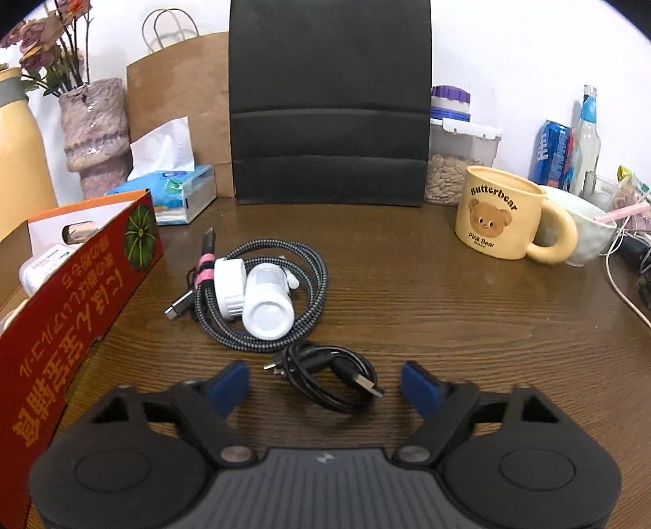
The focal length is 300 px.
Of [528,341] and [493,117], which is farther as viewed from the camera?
[493,117]

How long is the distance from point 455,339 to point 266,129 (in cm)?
32.6

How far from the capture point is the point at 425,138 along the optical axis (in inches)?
13.15

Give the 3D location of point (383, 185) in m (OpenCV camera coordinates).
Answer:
(0.076, -0.140, 0.372)

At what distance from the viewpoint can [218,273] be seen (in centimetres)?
17.8

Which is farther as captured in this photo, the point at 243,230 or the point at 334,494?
the point at 243,230

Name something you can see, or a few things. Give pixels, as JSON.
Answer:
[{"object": "black USB cable", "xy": [326, 377]}]

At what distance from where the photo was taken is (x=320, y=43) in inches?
10.84

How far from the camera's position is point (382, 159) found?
13.95 inches

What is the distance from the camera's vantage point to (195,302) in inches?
7.60

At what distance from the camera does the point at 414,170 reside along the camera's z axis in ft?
1.176

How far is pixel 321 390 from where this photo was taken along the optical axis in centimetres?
13.8

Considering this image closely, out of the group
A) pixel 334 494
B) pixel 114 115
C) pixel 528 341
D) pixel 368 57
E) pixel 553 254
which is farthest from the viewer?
pixel 114 115

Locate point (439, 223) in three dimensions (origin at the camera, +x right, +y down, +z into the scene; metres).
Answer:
(0.139, -0.086, 0.346)

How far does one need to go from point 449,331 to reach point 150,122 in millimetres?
514

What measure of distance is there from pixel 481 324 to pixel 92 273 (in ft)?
0.935

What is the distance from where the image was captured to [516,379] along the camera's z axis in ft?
0.519

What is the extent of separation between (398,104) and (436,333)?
0.285 metres
